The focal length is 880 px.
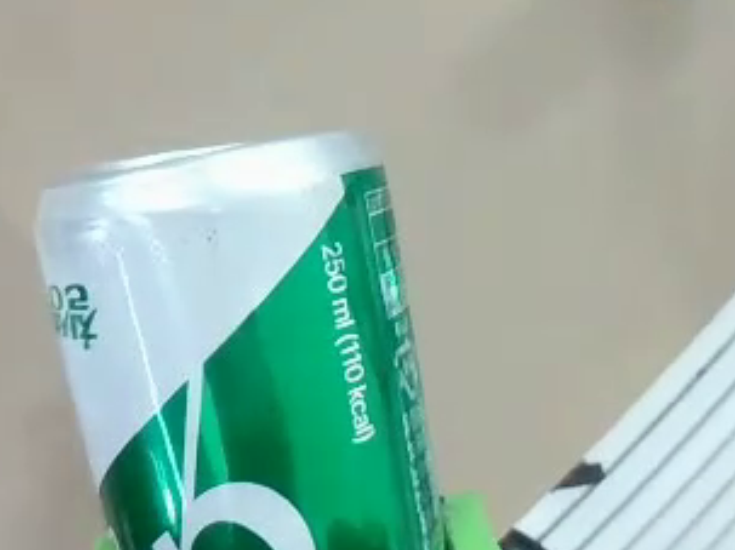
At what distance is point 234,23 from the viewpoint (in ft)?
1.46

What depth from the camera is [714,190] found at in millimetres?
547

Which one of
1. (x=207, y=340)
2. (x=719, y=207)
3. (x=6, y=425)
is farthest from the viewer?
(x=719, y=207)

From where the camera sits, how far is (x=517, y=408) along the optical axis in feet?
1.61

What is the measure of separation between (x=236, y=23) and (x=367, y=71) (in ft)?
0.25

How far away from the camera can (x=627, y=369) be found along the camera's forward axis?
51.3 centimetres

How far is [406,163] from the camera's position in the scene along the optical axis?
1.551 feet

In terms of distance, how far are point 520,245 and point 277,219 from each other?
0.40 m

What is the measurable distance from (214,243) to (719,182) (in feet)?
1.67

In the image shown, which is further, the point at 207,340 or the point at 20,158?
the point at 20,158

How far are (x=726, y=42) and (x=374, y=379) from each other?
1.759 feet

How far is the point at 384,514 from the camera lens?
0.380 feet

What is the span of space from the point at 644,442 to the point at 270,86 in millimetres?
377

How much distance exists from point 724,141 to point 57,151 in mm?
415

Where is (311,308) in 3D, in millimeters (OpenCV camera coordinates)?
(-7, 4, 111)

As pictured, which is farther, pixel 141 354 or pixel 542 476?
pixel 542 476

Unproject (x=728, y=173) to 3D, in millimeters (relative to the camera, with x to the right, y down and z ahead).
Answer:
(241, -68, 552)

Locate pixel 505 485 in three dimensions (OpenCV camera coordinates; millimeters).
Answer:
(80, 118, 484)

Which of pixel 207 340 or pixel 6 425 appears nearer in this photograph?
pixel 207 340

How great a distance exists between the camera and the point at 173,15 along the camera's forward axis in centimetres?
43.4

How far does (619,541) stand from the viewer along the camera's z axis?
608 mm

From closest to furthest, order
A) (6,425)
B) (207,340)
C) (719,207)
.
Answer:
1. (207,340)
2. (6,425)
3. (719,207)

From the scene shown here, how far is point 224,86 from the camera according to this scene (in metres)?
0.44
